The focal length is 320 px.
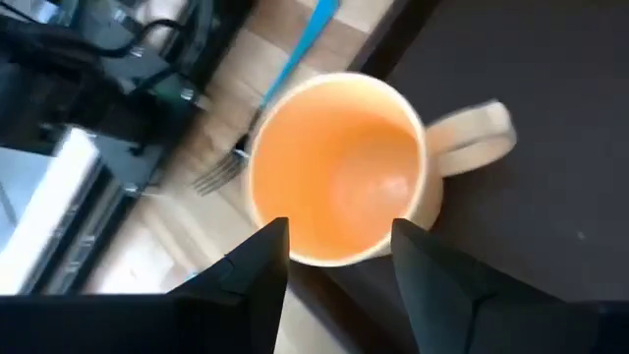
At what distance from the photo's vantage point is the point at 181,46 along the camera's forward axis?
333mm

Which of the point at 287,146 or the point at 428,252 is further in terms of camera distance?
the point at 287,146

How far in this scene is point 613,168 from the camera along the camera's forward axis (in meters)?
0.17

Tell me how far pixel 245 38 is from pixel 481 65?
222mm

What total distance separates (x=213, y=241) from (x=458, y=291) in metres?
0.26

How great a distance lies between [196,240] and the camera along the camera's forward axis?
0.31 m

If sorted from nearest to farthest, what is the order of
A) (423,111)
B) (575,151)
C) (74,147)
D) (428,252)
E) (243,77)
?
(428,252) < (575,151) < (423,111) < (243,77) < (74,147)

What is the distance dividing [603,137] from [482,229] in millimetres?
80

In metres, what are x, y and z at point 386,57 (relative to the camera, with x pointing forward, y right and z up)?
(0.238, 0.052, 0.091)

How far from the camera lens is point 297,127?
0.20 metres

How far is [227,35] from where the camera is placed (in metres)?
0.32

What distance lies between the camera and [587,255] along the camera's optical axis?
0.542 ft

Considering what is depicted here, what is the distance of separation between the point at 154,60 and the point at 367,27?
8.65 inches

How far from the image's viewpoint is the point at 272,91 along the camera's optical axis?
287 millimetres

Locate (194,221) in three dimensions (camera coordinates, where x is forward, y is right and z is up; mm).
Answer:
(311, -121, -41)

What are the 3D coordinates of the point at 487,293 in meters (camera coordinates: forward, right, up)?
(0.060, 0.033, -0.022)

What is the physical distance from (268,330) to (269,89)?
245 millimetres

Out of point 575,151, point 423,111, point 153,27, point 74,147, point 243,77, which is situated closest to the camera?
point 575,151

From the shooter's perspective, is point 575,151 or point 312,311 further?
point 312,311

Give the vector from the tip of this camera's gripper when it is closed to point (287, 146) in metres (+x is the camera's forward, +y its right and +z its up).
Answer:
(0.090, -0.029, 0.040)

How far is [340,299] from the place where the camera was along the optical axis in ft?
0.72

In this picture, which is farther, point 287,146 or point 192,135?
point 192,135

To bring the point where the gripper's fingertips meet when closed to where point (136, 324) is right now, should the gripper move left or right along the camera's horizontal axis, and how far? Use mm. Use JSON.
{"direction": "left", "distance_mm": 30}

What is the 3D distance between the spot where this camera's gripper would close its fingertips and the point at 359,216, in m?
0.11

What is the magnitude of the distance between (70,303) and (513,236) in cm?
20.5

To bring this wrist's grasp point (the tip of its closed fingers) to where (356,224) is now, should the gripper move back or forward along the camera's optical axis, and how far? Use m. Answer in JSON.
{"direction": "forward", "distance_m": 0.105}

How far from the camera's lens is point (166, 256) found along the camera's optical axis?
1.057 ft
